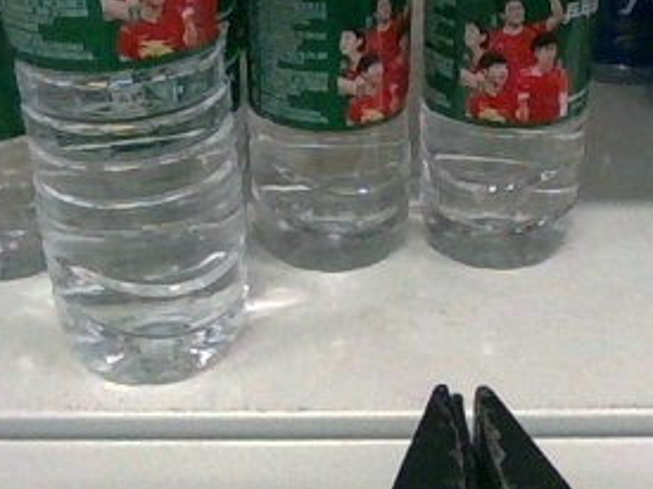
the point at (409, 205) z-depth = 0.403m
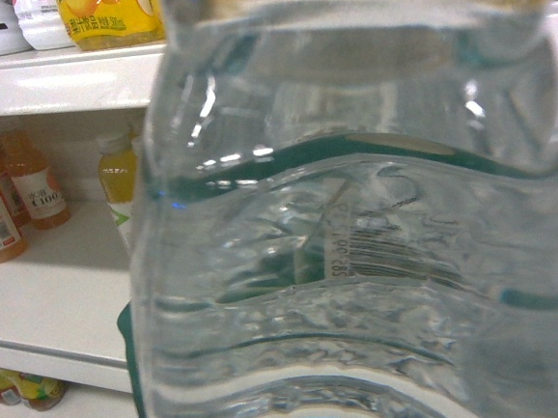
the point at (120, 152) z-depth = 0.492m
